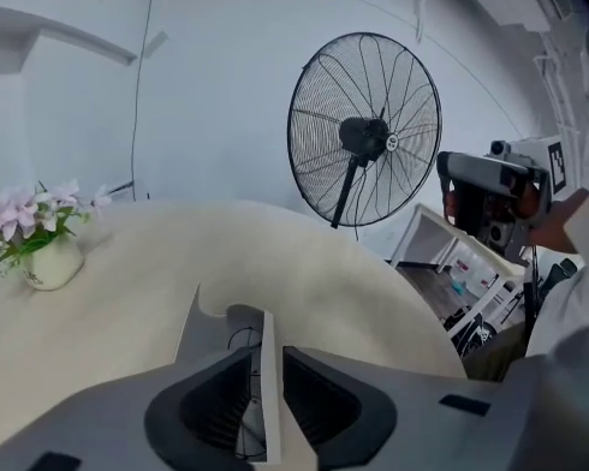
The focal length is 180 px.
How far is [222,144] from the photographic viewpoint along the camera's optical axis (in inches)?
42.45

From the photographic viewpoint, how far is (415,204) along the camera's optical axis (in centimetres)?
159.9

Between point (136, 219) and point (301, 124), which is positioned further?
point (301, 124)

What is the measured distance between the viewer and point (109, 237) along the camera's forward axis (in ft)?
0.971

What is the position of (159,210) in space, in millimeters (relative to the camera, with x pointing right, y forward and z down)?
(-403, 455, -84)

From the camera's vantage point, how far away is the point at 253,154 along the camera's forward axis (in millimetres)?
1156

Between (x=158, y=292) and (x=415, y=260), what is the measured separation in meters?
2.370

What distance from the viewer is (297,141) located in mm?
653

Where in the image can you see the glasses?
[237,337]

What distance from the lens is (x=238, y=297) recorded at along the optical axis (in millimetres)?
248

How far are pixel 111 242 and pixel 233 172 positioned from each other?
100.2 centimetres

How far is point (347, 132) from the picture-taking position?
714 millimetres

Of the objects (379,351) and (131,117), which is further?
(131,117)

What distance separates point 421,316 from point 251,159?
1.219 m

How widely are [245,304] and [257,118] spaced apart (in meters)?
1.196

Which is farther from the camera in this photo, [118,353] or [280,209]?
[280,209]

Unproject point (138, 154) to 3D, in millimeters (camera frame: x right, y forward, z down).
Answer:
(-1014, 910, -585)

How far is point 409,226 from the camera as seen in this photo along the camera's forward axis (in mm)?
1691
